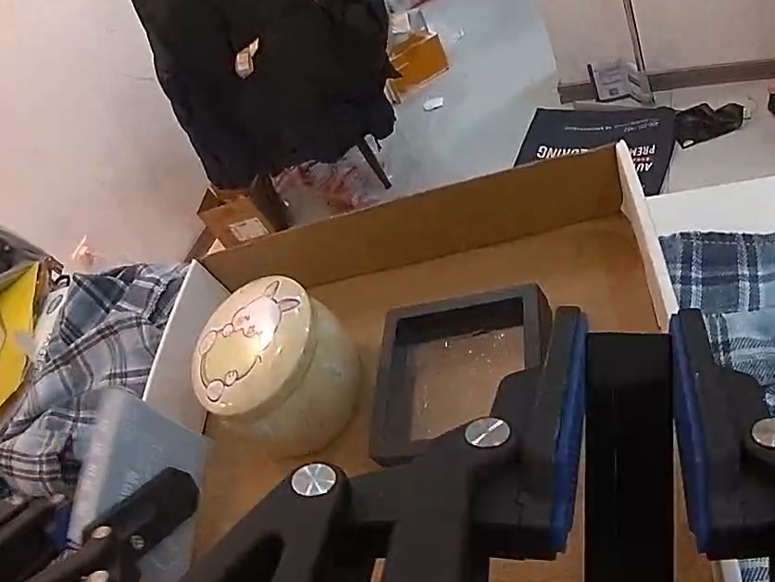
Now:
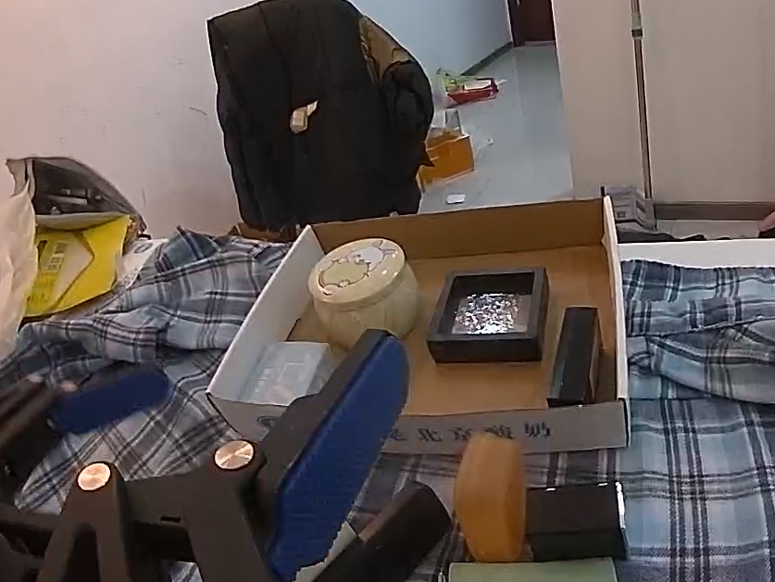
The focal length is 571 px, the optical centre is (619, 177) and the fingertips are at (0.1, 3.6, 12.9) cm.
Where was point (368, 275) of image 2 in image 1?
[262, 359]
